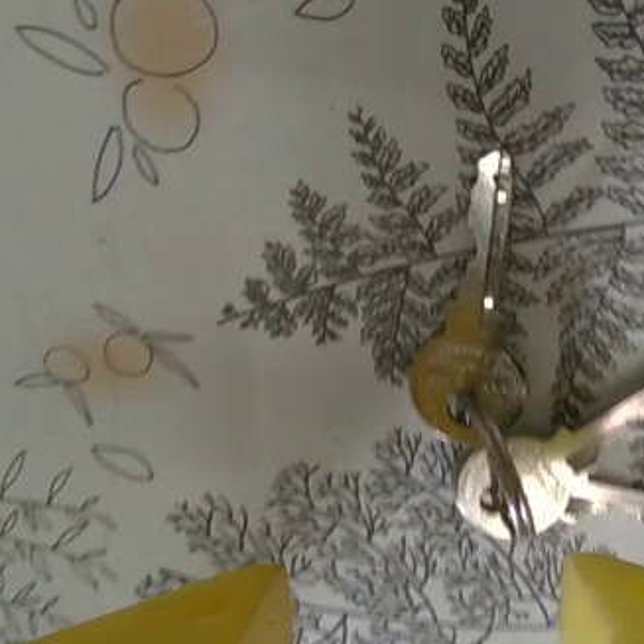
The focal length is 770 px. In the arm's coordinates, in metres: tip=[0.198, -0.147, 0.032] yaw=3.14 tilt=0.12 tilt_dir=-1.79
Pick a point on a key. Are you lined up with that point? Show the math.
Key: at (465, 363)
Spot straight below the gripper: (421, 497)
Offset right in the image ≈ 0.006 m
Offset up in the image ≈ 0.023 m
Image right, in the arm's axes = (cos(yaw), sin(yaw)) = (cos(3.14), sin(3.14)) = (-1.000, 0.002)
Image up, in the arm's axes = (-sin(yaw), cos(yaw)) = (-0.002, -1.000)
Move = offset right × image right + offset up × image up = 0.006 × (-1.000, 0.002) + 0.023 × (-0.002, -1.000) = (-0.006, -0.023) m
Goal = tip + move = (0.198, -0.147) + (-0.006, -0.023) = (0.192, -0.170) m
Length of the move = √((-0.006)² + (-0.023)²) = 0.024 m
Lined up (within 0.02 m)? 0.024 ≥ 0.02, so no
